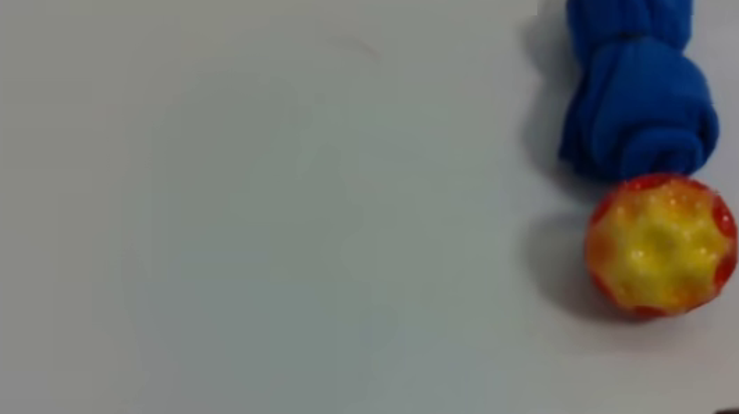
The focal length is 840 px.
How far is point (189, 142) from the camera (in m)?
0.49
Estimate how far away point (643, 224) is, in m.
0.39
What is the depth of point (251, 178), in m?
0.48
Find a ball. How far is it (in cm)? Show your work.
Pixel: (661, 245)
Endpoints: (661, 175), (661, 316)
Apparent span = 316 − 175 = 141 px
Physical span ≈ 6.6 cm
Depth = focal length × physical span / apparent span = 840 × 6.6 / 141 = 39.3 cm
